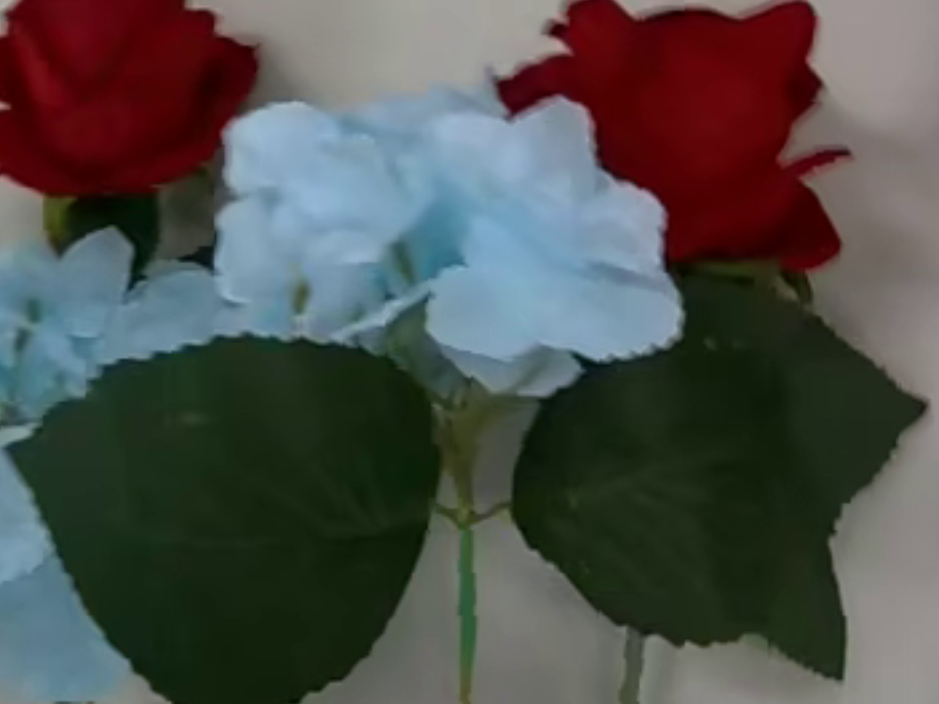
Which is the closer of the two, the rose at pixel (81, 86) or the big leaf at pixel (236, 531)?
the big leaf

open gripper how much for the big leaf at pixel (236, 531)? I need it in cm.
approximately 8 cm

